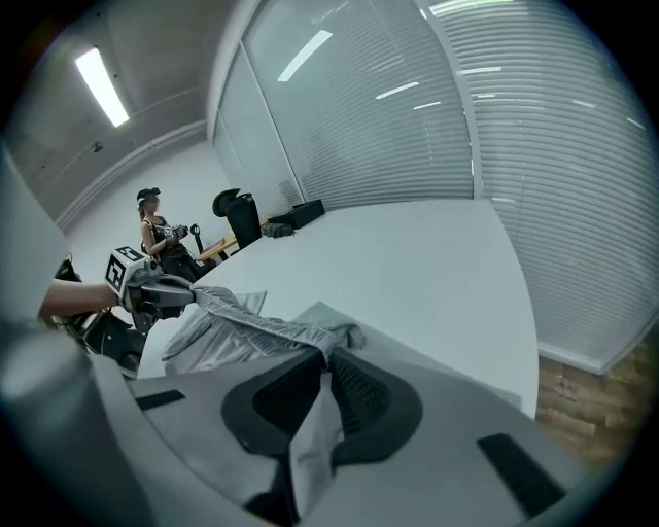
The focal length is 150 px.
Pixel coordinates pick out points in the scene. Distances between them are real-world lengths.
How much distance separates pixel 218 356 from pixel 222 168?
122.89 inches

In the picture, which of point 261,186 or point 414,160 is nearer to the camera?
point 414,160

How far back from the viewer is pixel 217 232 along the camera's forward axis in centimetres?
237.4

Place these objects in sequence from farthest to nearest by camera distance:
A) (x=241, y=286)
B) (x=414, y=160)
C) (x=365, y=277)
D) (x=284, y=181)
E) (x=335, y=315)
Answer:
(x=284, y=181) > (x=414, y=160) > (x=241, y=286) > (x=365, y=277) > (x=335, y=315)

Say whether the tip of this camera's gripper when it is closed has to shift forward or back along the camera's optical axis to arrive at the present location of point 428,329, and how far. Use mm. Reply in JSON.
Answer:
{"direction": "forward", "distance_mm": 34}

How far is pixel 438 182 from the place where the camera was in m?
0.466

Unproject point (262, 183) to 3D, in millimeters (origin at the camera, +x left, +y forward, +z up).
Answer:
(714, 1446, 872)

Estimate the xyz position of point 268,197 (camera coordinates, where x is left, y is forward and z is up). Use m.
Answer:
(0.658, 1.512, 0.742)

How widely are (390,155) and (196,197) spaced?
9.917ft

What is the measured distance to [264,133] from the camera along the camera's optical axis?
95.1 cm

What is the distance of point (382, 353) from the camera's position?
0.465 feet

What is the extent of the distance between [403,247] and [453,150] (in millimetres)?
446

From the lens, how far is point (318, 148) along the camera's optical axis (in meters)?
0.748

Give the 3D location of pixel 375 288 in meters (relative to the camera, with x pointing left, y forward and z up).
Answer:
(-0.066, 0.220, -0.032)

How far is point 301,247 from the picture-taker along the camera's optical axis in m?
0.473

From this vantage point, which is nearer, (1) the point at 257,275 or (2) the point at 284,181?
(1) the point at 257,275

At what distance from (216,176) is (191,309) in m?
2.880

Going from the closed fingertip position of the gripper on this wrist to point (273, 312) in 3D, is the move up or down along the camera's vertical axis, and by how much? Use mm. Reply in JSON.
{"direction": "down", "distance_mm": 25}

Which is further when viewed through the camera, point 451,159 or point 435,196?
point 435,196

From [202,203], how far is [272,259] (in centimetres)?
280.5

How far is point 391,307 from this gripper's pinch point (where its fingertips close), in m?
0.113

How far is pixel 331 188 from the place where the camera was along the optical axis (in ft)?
2.858

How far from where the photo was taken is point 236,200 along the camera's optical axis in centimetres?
83.8

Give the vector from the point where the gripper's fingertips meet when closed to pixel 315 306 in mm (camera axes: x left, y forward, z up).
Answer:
(15, 124, -7)

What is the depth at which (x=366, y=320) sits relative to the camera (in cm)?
18.1

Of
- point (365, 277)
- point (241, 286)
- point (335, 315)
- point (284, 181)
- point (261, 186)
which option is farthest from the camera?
point (261, 186)

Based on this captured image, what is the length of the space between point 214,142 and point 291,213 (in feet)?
8.731
